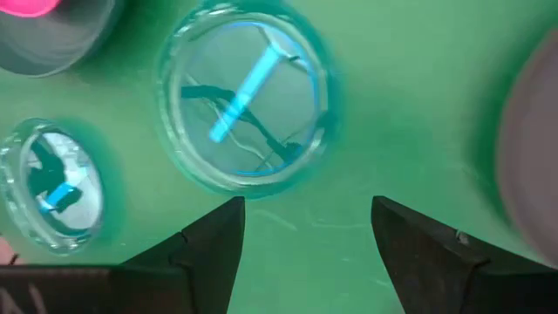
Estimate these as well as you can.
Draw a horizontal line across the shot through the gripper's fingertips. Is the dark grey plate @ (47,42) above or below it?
Above

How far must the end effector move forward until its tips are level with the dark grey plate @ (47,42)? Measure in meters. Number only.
0.197

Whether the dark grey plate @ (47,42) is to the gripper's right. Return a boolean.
False

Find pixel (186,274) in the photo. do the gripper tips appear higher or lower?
Higher

